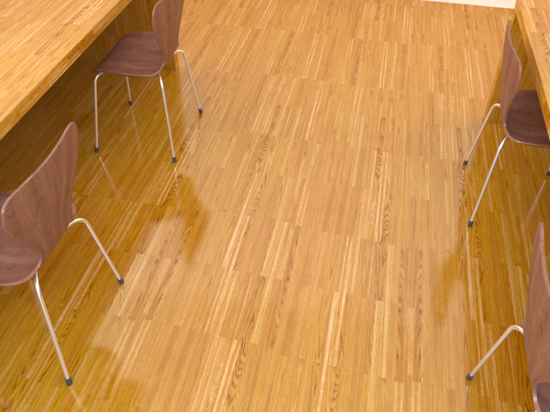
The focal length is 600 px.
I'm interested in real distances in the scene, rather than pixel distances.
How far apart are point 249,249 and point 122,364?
63 centimetres

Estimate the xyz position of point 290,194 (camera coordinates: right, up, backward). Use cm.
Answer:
(7, 5, -248)

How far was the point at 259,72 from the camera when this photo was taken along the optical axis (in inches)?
128

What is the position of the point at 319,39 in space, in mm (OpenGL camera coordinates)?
(268, 996, -3561)

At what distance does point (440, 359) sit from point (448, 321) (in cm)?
16

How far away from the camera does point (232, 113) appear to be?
116 inches

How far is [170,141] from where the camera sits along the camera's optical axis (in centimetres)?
258

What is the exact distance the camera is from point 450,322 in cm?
198

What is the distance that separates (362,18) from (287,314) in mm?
2423

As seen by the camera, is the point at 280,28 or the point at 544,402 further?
the point at 280,28

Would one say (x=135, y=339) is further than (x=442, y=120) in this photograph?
No

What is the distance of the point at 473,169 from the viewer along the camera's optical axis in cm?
262

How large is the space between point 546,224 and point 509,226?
152mm

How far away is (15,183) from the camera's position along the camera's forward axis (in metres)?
2.52

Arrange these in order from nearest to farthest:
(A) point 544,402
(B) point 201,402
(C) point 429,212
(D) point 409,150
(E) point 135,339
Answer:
(A) point 544,402 → (B) point 201,402 → (E) point 135,339 → (C) point 429,212 → (D) point 409,150

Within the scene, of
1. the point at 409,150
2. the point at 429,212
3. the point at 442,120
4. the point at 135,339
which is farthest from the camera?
the point at 442,120

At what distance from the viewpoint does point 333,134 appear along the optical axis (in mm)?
2814

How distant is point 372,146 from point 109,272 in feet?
4.28

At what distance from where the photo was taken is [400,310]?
2.02 m

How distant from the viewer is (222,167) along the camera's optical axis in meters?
2.61

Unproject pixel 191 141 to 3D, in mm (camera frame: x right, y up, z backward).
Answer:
(-382, 297, -2757)

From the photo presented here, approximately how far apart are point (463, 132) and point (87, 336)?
1.92 meters
